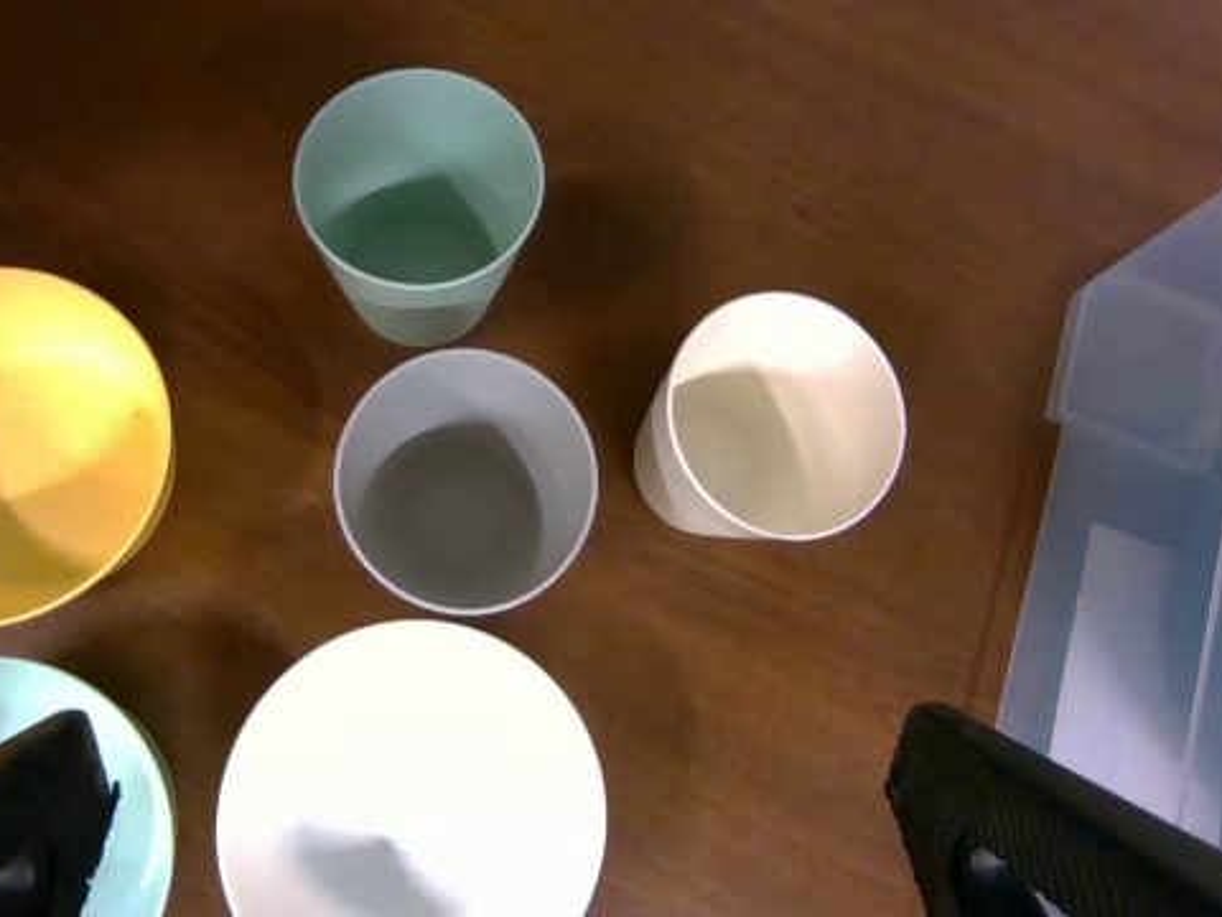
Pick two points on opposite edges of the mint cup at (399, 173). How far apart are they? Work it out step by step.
True size ≈ 8.1 cm
Opposite edges: (329, 103), (503, 278)
Size in pixels = √((503 − 329)² + (278 − 103)²) = 247 px
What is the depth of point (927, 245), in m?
0.364
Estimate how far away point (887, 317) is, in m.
0.354
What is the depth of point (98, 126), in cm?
34.2
